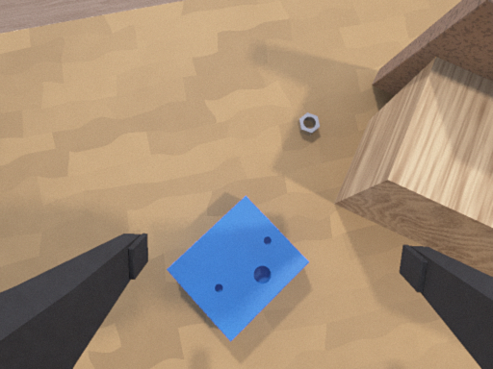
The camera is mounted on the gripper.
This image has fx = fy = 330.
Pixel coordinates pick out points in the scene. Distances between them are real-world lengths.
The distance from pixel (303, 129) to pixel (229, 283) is 11 cm.
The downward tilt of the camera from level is 79°.
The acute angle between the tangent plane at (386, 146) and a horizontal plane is 90°.
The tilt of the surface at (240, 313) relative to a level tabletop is 0°.
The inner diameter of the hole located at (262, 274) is 1 cm.
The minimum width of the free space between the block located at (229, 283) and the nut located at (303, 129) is 6 cm.
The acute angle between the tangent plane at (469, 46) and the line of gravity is 18°.
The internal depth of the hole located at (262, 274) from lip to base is 1 cm.
